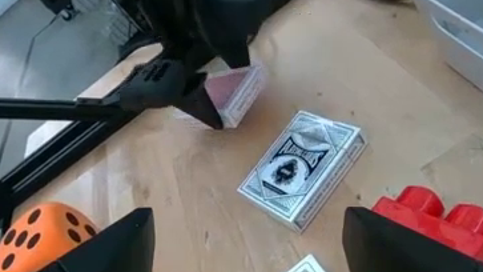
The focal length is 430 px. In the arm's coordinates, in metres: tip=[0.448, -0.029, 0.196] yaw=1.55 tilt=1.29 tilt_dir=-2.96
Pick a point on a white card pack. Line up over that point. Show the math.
White card pack: pixel (289, 186)
Where the gripper would land: below the picture
Error right in the picture ≈ -0.045 m
Error up in the picture ≈ 0.163 m
Picture right, in the arm's axes = (cos(yaw), sin(yaw)) = (cos(1.55), sin(1.55)) = (0.021, 1.000)
Picture up, in the arm's axes = (-sin(yaw), cos(yaw)) = (-1.000, 0.021)
Move = error right × picture right + error up × picture up = -0.045 × (0.021, 1.000) + 0.163 × (-1.000, 0.021) = (-0.164, -0.042) m
Target = tip + move = (0.448, -0.029) + (-0.164, -0.042) = (0.284, -0.071) m
Length of the move = √((-0.164)² + (-0.042)²) = 0.169 m
Lined up before the move (within 0.02 m)? 0.169 ≥ 0.02, so no
